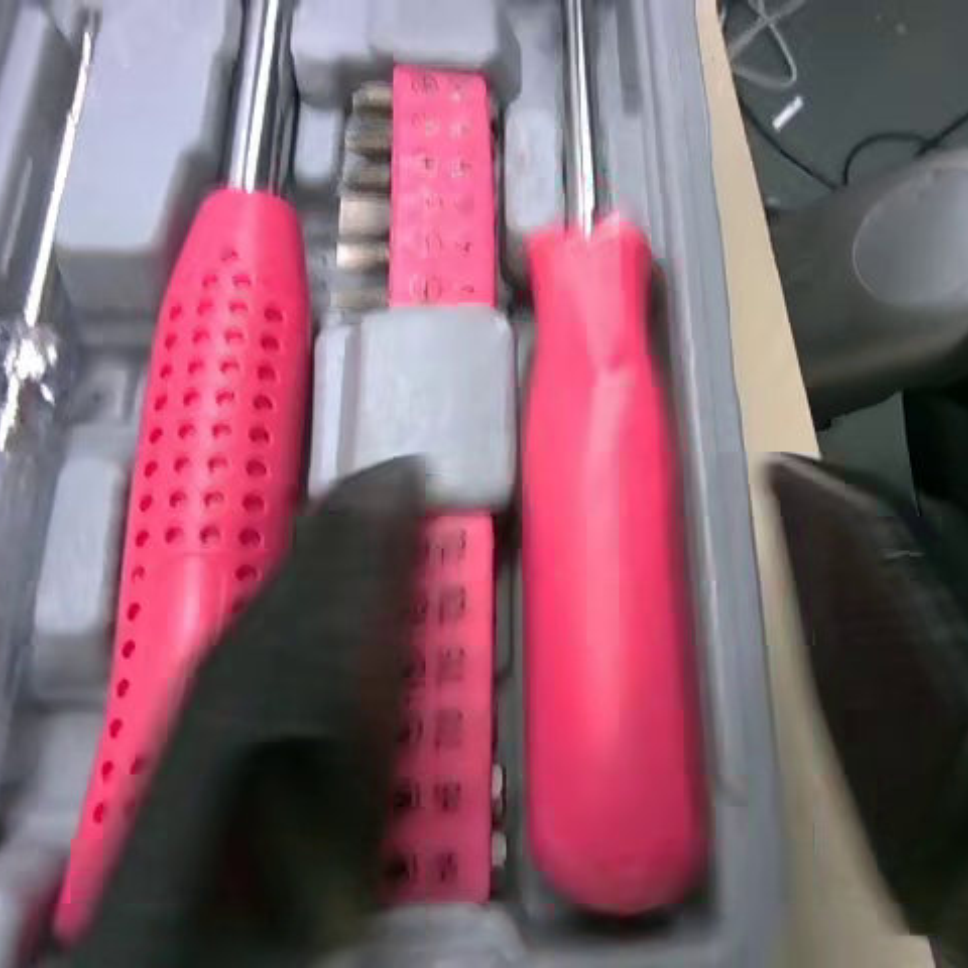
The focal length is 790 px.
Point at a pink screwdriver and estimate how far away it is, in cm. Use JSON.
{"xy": [608, 666], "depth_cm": 8.7}
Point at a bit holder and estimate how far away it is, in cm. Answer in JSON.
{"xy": [440, 245], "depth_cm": 11.9}
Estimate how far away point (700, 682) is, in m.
0.09
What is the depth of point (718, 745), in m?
0.09
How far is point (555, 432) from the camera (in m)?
0.10
